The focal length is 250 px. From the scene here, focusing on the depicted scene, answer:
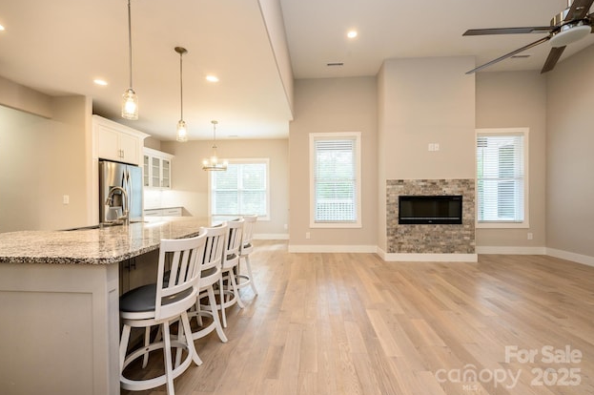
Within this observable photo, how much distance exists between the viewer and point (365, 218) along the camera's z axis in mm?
5224

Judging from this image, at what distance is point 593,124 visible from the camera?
416 cm

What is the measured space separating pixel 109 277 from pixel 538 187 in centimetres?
687

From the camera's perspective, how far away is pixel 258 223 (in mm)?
7351

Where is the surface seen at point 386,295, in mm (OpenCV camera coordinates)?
(1062, 1158, 3002)

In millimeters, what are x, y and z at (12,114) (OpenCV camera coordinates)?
(-4412, -1279, 3990)

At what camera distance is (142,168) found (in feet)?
17.5

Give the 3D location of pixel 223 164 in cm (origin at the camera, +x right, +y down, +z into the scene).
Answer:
(-159, -71, 556)

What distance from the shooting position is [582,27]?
2.12 meters

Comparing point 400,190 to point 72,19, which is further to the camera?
point 400,190

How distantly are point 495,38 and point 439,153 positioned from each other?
1909 mm

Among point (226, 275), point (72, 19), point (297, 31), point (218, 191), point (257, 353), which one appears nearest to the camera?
point (257, 353)

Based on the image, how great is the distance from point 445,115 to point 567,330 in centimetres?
354

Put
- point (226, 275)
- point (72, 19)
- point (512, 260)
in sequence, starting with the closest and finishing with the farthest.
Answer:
point (72, 19), point (226, 275), point (512, 260)

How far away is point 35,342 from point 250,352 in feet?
4.03

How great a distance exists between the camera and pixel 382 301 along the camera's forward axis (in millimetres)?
2813

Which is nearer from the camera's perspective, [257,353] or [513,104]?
[257,353]

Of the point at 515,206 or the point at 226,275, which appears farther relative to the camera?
the point at 515,206

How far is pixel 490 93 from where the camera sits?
5.09m

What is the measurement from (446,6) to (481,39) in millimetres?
1201

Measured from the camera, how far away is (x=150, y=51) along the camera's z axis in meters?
2.80

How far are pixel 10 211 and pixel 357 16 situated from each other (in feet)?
19.7

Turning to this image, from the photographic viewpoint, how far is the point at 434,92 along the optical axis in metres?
4.57
